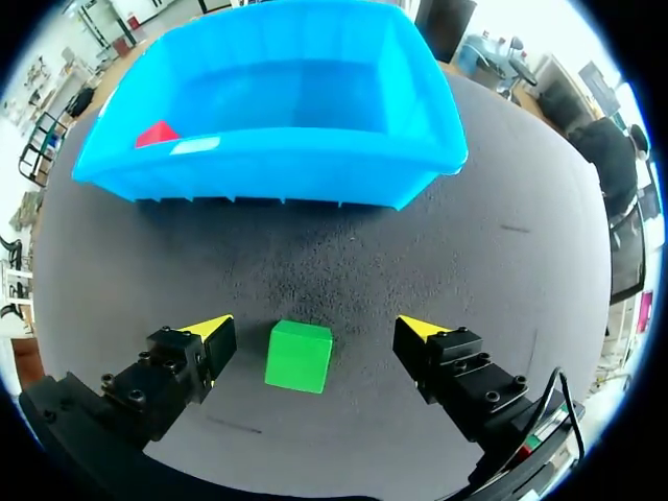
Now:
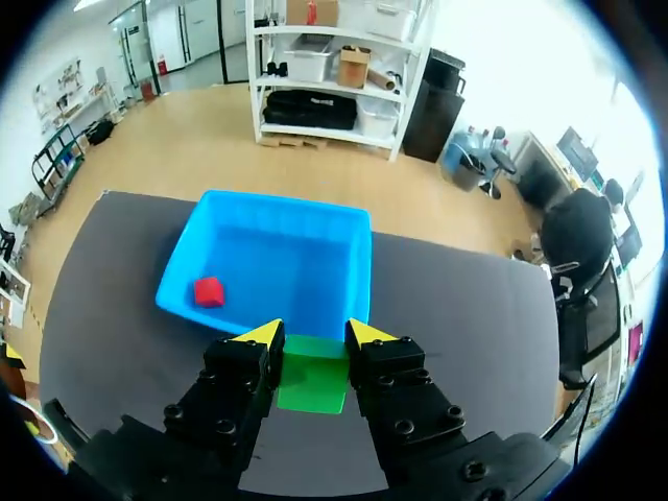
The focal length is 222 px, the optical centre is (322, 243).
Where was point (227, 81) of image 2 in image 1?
[206, 12]
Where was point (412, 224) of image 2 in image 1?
hidden
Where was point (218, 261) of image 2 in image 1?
[178, 115]
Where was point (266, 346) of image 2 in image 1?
on the gripper
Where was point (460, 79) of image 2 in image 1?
out of view
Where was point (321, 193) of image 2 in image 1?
hidden
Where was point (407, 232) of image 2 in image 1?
hidden
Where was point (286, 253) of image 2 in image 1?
[277, 79]
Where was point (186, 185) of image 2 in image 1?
hidden
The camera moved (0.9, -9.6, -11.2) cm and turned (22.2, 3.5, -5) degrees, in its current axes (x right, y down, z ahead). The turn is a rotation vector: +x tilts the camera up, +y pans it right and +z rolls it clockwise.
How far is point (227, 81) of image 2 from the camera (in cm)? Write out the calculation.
Same point in image 1: (206, 12)
Lens distortion: too large to triangulate
Depth: about 245.9 cm
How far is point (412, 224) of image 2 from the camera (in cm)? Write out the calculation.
Same point in image 1: hidden, so can't triangulate
Depth: about 129.5 cm
